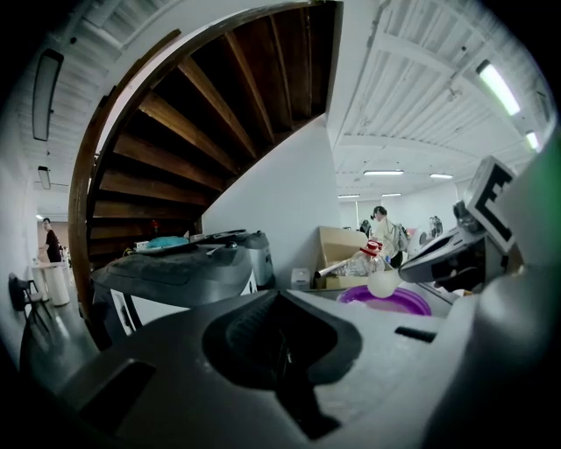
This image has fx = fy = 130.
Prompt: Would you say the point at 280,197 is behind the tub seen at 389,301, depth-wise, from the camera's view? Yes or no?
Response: yes

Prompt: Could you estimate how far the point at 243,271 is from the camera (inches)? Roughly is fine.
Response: 17 in

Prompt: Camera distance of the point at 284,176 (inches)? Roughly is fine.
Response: 56 in

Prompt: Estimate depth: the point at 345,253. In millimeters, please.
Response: 1178 mm

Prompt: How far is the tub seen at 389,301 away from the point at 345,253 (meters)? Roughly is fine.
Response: 1.06 m

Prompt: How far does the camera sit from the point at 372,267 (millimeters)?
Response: 717 mm

